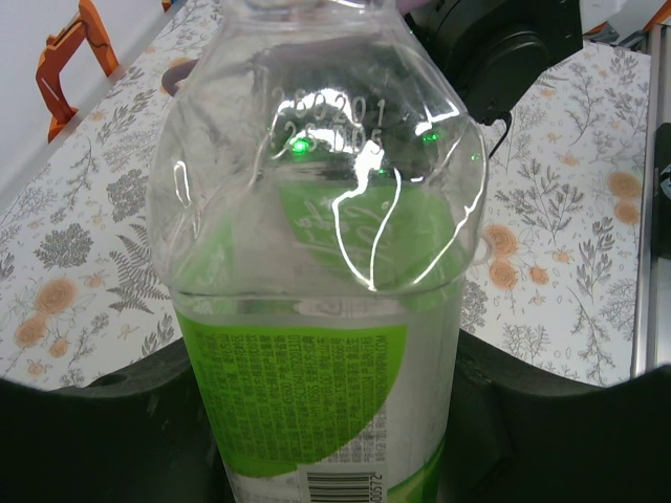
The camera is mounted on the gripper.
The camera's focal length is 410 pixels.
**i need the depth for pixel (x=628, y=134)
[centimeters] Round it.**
52cm

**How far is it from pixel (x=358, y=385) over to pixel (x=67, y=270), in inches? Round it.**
19in

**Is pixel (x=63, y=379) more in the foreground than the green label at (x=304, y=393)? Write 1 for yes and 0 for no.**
0

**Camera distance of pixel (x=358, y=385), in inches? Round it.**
3in

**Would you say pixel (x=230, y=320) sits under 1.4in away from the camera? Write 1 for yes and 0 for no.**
0

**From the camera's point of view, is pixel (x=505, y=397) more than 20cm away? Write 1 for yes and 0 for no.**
0

